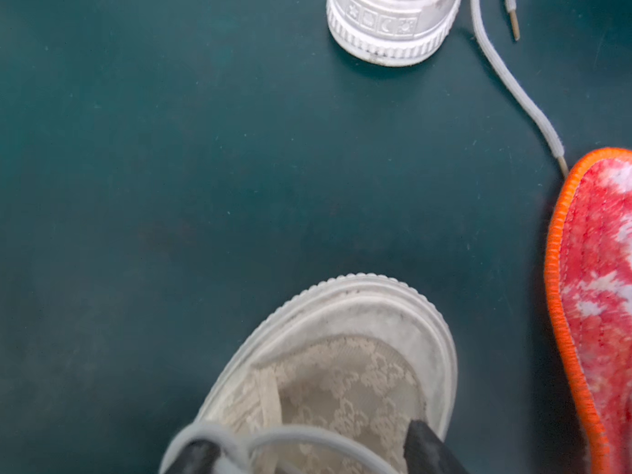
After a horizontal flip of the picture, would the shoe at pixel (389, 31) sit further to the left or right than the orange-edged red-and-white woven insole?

right

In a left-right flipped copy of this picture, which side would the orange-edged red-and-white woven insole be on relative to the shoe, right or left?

left

